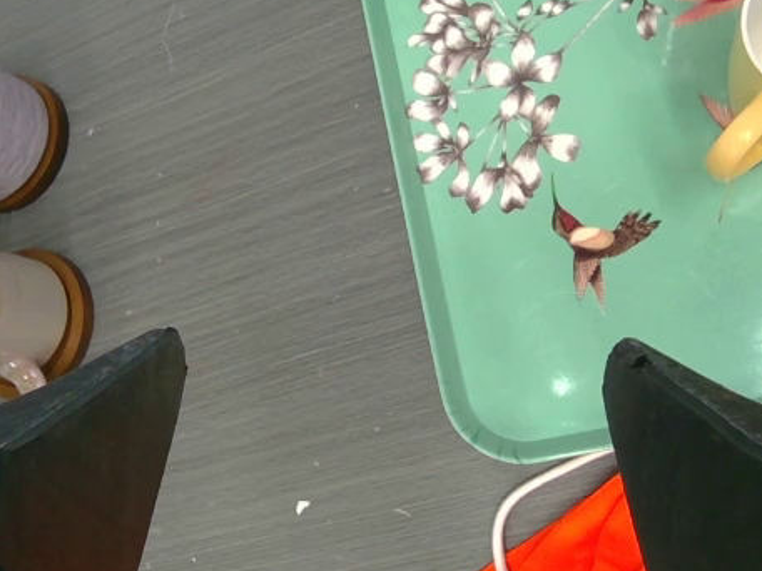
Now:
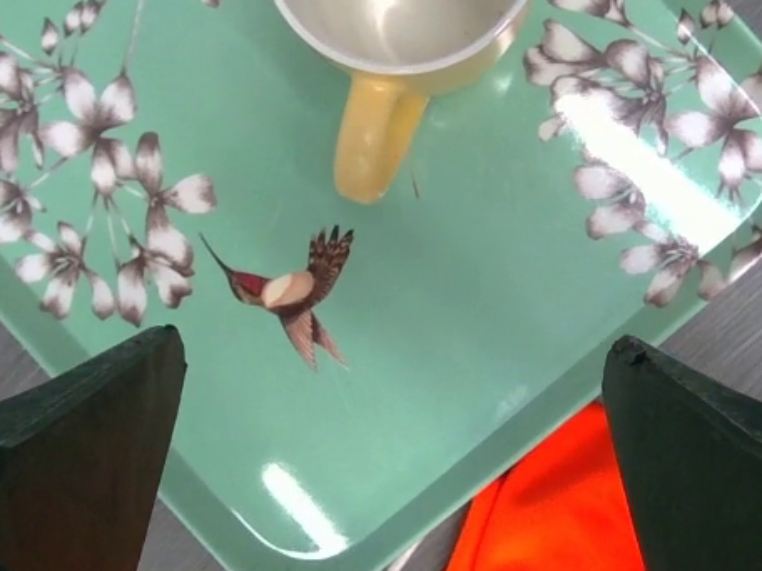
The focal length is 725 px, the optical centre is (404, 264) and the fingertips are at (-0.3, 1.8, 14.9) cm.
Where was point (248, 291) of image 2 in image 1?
[563, 226]
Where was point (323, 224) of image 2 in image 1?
[640, 207]
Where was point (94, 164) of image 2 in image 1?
[507, 98]
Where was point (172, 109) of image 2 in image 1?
[579, 88]
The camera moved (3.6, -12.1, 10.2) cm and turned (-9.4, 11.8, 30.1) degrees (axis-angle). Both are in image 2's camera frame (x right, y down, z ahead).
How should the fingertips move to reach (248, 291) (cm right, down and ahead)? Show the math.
In image 1: (563, 226)
Lens distortion: small
With the camera's turn undone = (563, 226) rotated by (9.4, -11.8, -30.1) degrees = (348, 74)
Shift in y = 74 - 291 = -217 px
Pixels from centre = 74 - 264 = -190 px
Depth = (focal length * move down - pixels from centre * move ahead) / shift = (725 * (-12.1) - (-190) * 10.2) / (-217) = (-8772.5 - (-1938)) / (-217) = -6834.5 / (-217) = 31.5 cm
Right of the camera = (x - centre x) * depth / focal length = (248 - 404) * 31.5 / 725 = -6.8 cm
Down from the camera = (y - centre y) * depth / focal length = (291 - 264) * 31.5 / 725 = 1.2 cm
Offset = (right, down, depth) - fingertips = (-6.8, 1.2, 31.5) - (-0.3, 1.8, 14.9) = (-6.5, -0.6, 16.6) cm
Is that point where the fingertips would close? no
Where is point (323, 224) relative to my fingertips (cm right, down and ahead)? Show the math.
In image 1: (640, 207)
Lens distortion: small
With the camera's turn undone = (640, 207) rotated by (9.4, -11.8, -30.1) degrees = (405, 20)
Shift in y = 20 - 224 = -204 px
Pixels from centre = 20 - 264 = -244 px
Depth = (focal length * move down - pixels from centre * move ahead) / shift = (725 * (-12.1) - (-244) * 10.2) / (-204) = (-8772.5 - (-2488.8)) / (-204) = -6283.7 / (-204) = 30.8 cm
Right of the camera = (x - centre x) * depth / focal length = (323 - 404) * 30.8 / 725 = -3.4 cm
Down from the camera = (y - centre y) * depth / focal length = (224 - 264) * 30.8 / 725 = -1.7 cm
Offset = (right, down, depth) - fingertips = (-3.4, -1.7, 30.8) - (-0.3, 1.8, 14.9) = (-3.1, -3.5, 15.9) cm
Is that point where the fingertips would close? no
